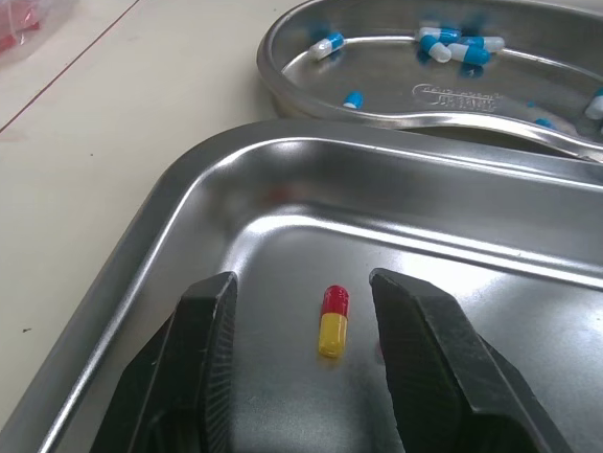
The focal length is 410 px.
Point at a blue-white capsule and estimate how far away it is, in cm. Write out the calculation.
Location: (469, 54)
Opposite edges: (450, 50), (489, 58)
Apparent size = sqrt((489 - 450)^2 + (58 - 50)^2) = 40 px
Physical size: about 1.9 cm
Depth = focal length * physical size / apparent size = 410 * 1.9 / 40 = 19.5 cm
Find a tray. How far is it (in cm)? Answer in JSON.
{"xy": [548, 73], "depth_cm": 19.9}
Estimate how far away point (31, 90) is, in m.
0.20
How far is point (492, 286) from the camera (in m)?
0.12
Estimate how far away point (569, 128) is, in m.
0.17
